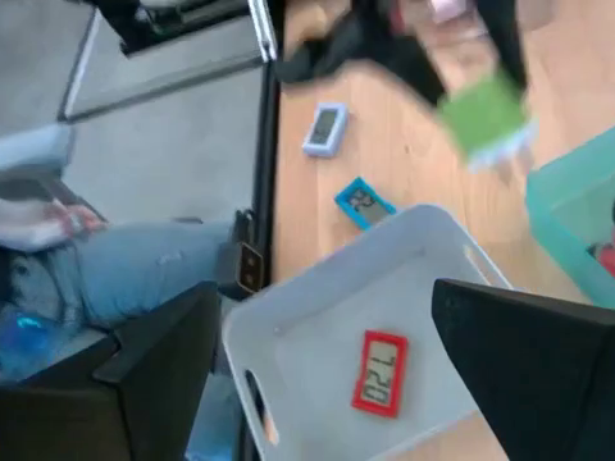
The spot at pixel (428, 297) is how far from the camera in millimeters?
=> 361
The spot at pixel (542, 414) is how far from the camera in millimeters?
=> 70
The spot at pixel (22, 82) is how far from the camera in millimeters?
=> 2607
The spot at pixel (159, 110) is how far from the camera in millimeters?
=> 1933
The spot at pixel (596, 197) is how far from the camera in millimeters?
=> 350
The spot at pixel (324, 149) is how far from the camera in millimeters?
=> 448
Please determine how far apart the spot at pixel (596, 197) and the spot at pixel (22, 82) are. I need it in millimeters.
=> 3214
